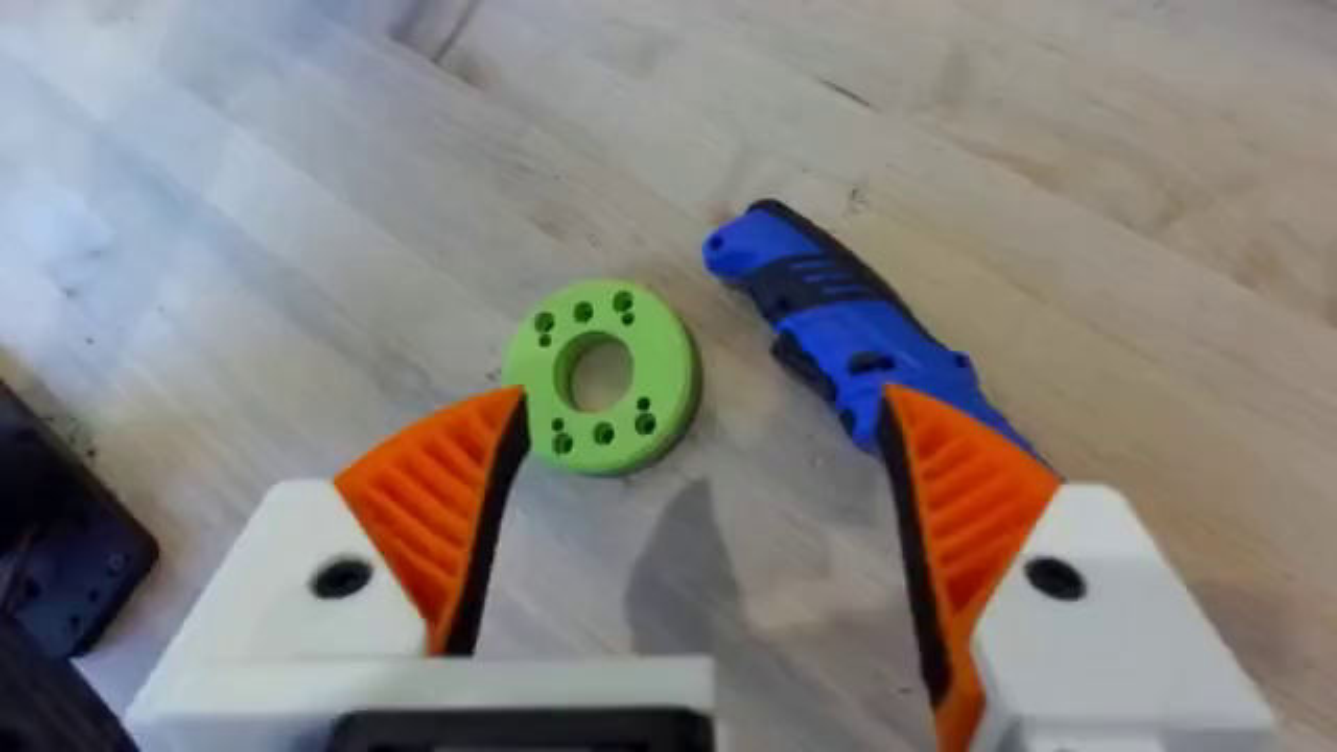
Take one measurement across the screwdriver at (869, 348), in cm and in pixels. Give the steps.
True span ≈ 4.6 cm
Opposite edges: (819, 394), (910, 311)
Apparent span = √((910 - 819)² + (394 - 311)²) = 123 px
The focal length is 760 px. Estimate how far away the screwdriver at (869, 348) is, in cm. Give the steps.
Distance = focal length × true span / apparent span = 760 × 4.6 / 123 = 28.4 cm
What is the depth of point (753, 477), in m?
0.326
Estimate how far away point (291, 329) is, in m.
0.395
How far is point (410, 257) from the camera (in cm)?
38.8
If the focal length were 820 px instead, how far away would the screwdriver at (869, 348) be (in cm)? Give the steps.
Distance = focal length × true span / apparent span = 820 × 4.6 / 123 = 30.7 cm
